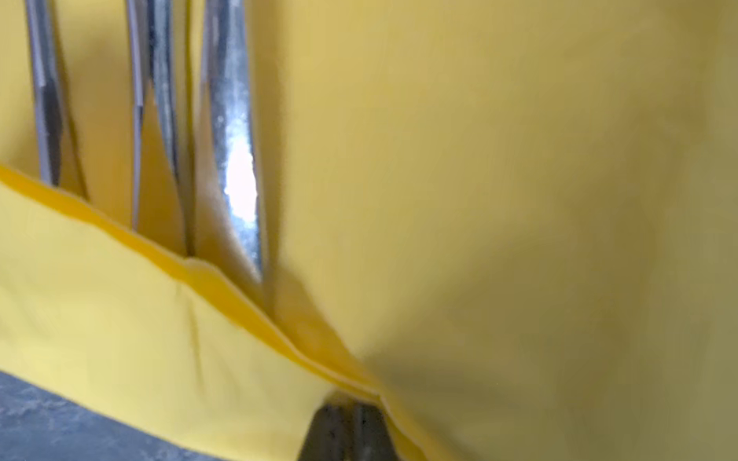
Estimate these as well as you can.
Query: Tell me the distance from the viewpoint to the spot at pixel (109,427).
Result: 130 millimetres
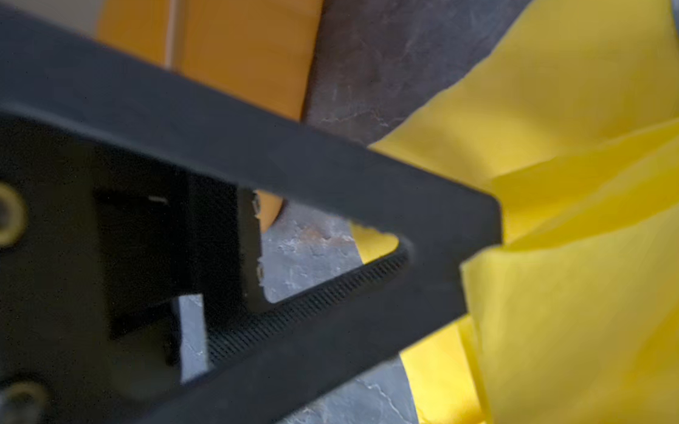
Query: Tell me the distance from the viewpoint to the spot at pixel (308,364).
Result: 58 millimetres
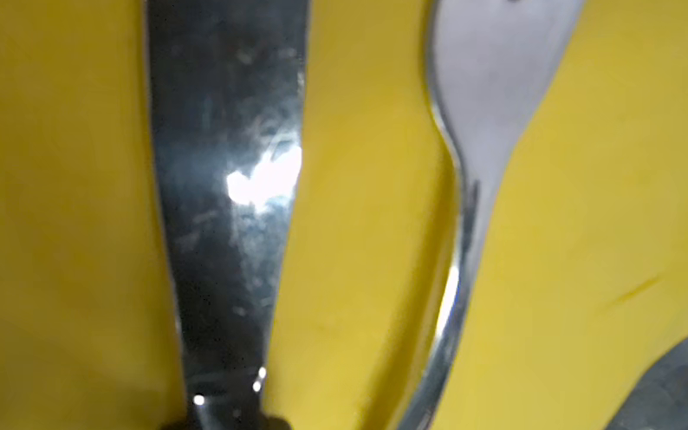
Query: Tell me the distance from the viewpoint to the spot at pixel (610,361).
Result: 154 millimetres
